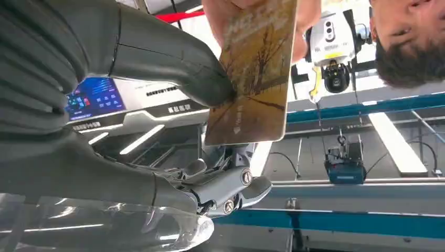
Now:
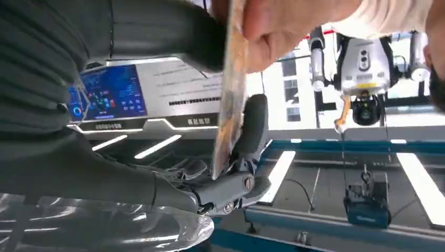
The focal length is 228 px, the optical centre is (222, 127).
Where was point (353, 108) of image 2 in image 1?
[325, 78]
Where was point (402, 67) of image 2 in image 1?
[363, 34]
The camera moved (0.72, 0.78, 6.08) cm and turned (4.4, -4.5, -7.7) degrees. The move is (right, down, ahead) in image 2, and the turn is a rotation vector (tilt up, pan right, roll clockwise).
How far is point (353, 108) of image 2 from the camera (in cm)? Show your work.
Same point in image 1: (325, 78)
Lens distortion: small
Corrected for the turn = (325, 78) rotated by (-4.4, 4.5, 7.7) degrees = (351, 110)
Shift in x = 351 - 353 = -2 px, too small to triangulate
Depth ~ 174.0 cm
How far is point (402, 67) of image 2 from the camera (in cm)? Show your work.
Same point in image 1: (363, 34)
Lens distortion: small
Corrected for the turn = (363, 34) rotated by (-4.4, 4.5, 7.7) degrees = (396, 71)
Shift in x = 396 - 402 = -6 px, too small to triangulate
Depth ~ 149.8 cm
